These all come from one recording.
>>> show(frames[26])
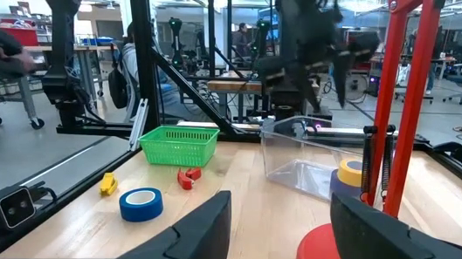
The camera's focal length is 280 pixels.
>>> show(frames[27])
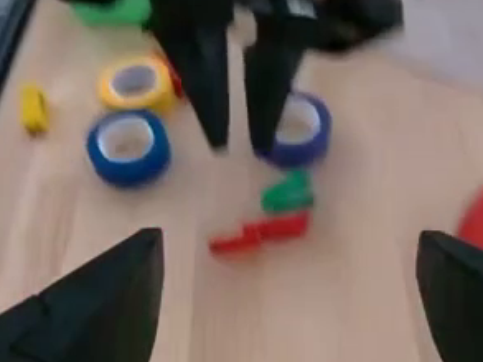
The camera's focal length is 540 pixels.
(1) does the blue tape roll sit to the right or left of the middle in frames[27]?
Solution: Left
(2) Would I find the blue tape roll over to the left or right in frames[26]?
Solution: Left
